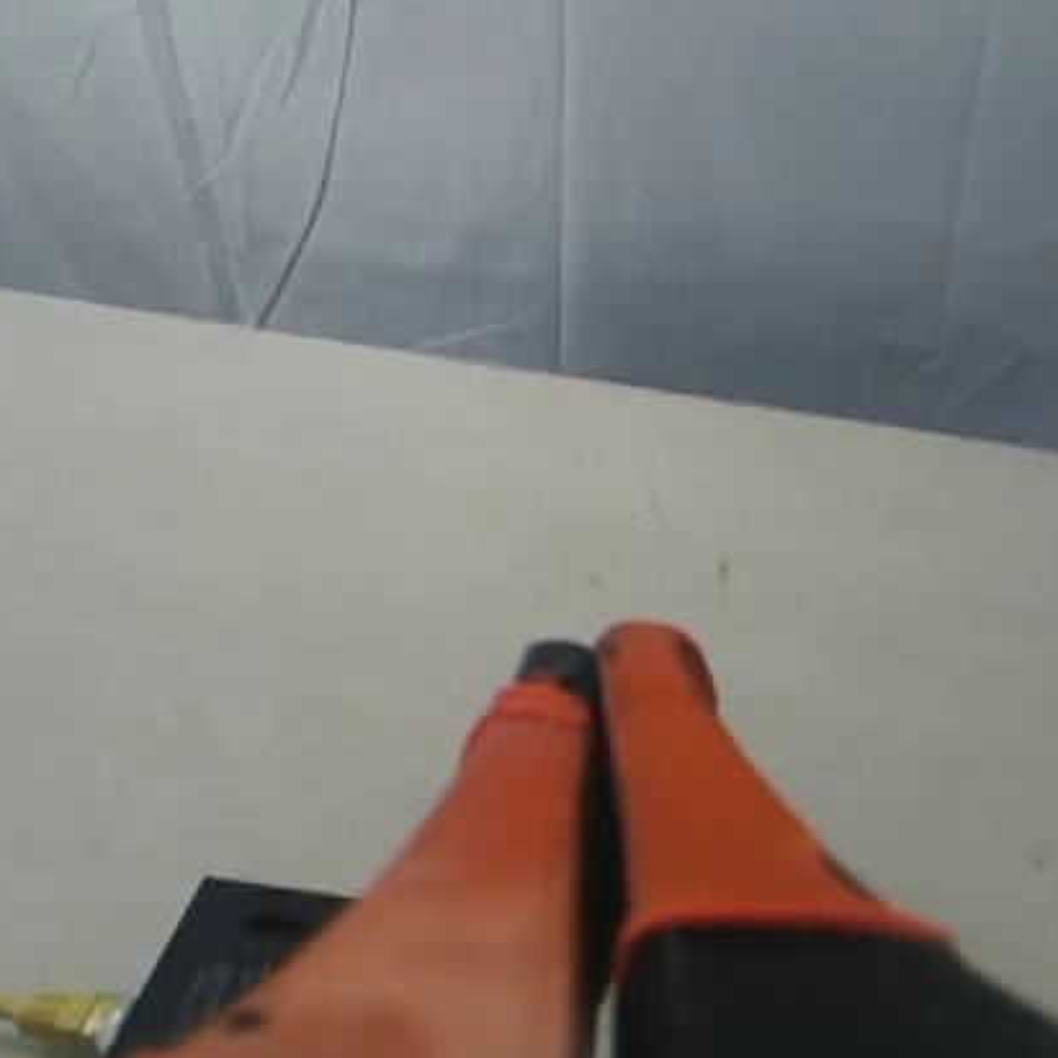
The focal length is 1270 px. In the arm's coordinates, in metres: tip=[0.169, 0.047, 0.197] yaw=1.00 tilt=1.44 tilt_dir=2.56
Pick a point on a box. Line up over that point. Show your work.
Box: pixel (240, 958)
Where the gripper would land: below the picture
Gap right in the picture ≈ -0.072 m
Gap up in the picture ≈ 0.140 m
Picture right, in the arm's axes = (cos(yaw), sin(yaw)) = (cos(1.00), sin(1.00)) = (0.540, 0.841)
Picture up, in the arm's axes = (-sin(yaw), cos(yaw)) = (-0.841, 0.540)
Move = gap right × picture right + gap up × picture up = -0.072 × (0.540, 0.841) + 0.140 × (-0.841, 0.540) = (-0.157, 0.015) m
Target = tip + move = (0.169, 0.047) + (-0.157, 0.015) = (0.012, 0.062) m
Length of the move = √((-0.157)² + 0.015²) = 0.158 m
Already lined up (within 0.02 m)? 0.158 ≥ 0.02, so no
